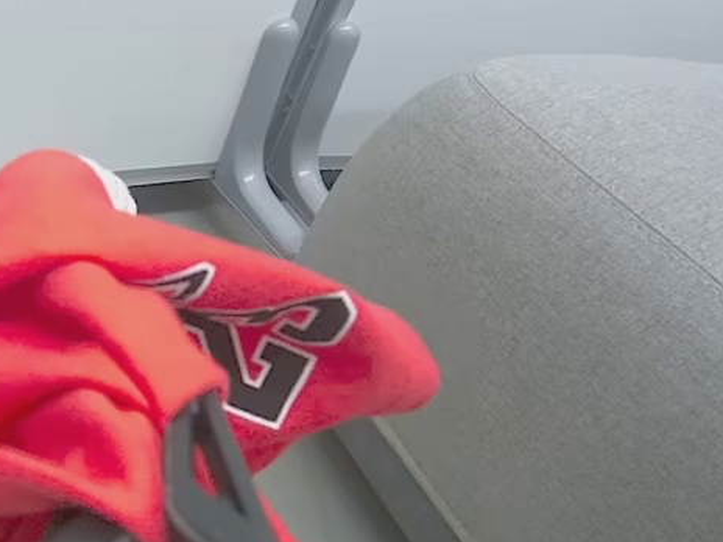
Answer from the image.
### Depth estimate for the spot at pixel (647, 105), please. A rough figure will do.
54 centimeters

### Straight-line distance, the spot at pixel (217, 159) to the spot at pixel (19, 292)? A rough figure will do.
74 centimeters

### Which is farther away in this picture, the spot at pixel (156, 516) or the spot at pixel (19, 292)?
The spot at pixel (19, 292)

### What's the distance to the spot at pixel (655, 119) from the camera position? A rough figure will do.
52 centimeters

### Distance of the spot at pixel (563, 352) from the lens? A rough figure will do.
46 centimeters

